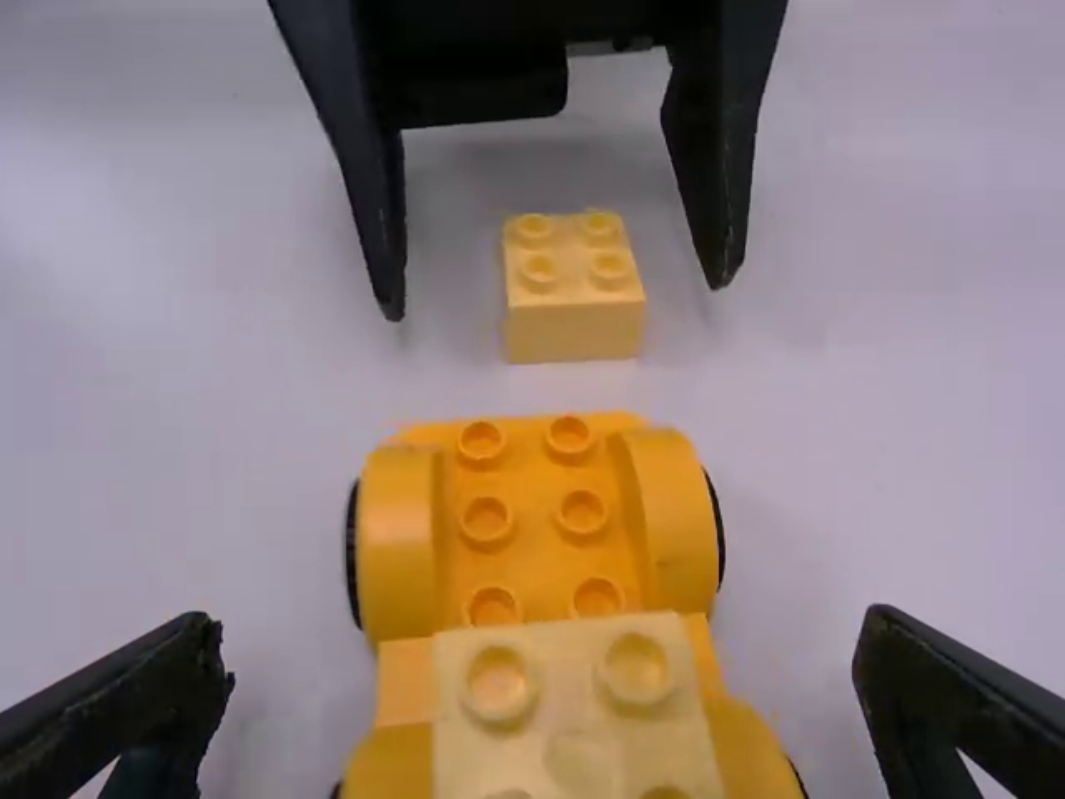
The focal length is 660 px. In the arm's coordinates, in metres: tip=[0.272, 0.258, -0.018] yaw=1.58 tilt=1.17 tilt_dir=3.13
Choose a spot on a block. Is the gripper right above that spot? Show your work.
Block: at (571, 275)
Spot straight below the gripper: (539, 646)
Error right in the picture ~ 0.008 m
Error up in the picture ~ 0.089 m
Picture right, in the arm's axes = (cos(yaw), sin(yaw)) = (cos(1.58), sin(1.58)) = (-0.009, 1.000)
Picture up, in the arm's axes = (-sin(yaw), cos(yaw)) = (-1.000, -0.009)
Move = error right * picture right + error up * picture up = 0.008 * (-0.009, 1.000) + 0.089 * (-1.000, -0.009) = (-0.089, 0.007) m
Target = tip + move = (0.272, 0.258) + (-0.089, 0.007) = (0.183, 0.265) m
Length of the move = sqrt((-0.089)**2 + 0.007**2) = 0.089 m
Lined up (within 0.02 m)? 0.089 >= 0.02, so no
